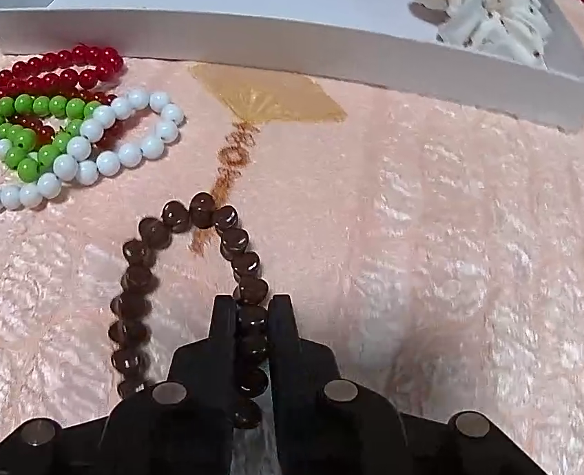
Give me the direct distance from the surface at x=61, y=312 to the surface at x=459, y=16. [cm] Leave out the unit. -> 22.7
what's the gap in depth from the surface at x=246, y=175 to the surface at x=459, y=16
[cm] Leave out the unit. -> 3.4
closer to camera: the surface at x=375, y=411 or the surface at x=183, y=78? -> surface at x=375, y=411
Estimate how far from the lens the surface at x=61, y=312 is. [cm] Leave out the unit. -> 12.3
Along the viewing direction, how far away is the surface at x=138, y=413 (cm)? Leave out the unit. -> 7.2
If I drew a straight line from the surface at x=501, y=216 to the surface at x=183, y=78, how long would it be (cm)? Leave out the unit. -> 15.2
